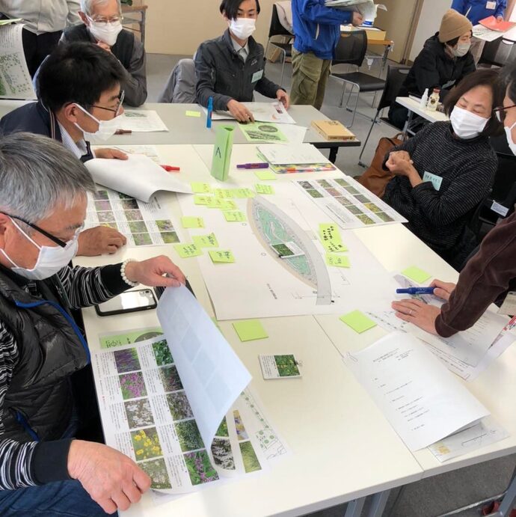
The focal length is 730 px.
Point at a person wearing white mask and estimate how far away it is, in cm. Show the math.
Location: (449, 168)
Opposite edges: (426, 243), (480, 71)
Apparent size = √((480 − 426)² + (243 − 71)²) = 180 px
Physical size ≈ 67.6 cm
Distance = focal length × physical size / apparent size = 730 × 67.6 / 180 = 274.2 cm
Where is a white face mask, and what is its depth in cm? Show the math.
Location: (102, 128)
Opposite edges: (75, 126), (119, 129)
Apparent size = √((119 − 75)² + (129 − 126)²) = 44 px
Physical size ≈ 14.5 cm
Distance = focal length × physical size / apparent size = 730 × 14.5 / 44 = 240.6 cm
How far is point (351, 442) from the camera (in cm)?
173.9
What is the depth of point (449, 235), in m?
2.792
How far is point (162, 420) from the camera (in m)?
1.725
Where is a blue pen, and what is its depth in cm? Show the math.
Location: (416, 290)
Opposite edges: (395, 291), (433, 290)
Apparent size = √((433 − 395)² + (291 − 290)²) = 38 px
Physical size ≈ 11.0 cm
Distance = focal length × physical size / apparent size = 730 × 11.0 / 38 = 211.3 cm
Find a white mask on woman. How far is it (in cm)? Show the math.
Location: (467, 123)
Opposite edges: (449, 117), (483, 129)
Apparent size = √((483 − 449)² + (129 − 117)²) = 36 px
Physical size ≈ 13.1 cm
Distance = focal length × physical size / apparent size = 730 × 13.1 / 36 = 265.6 cm
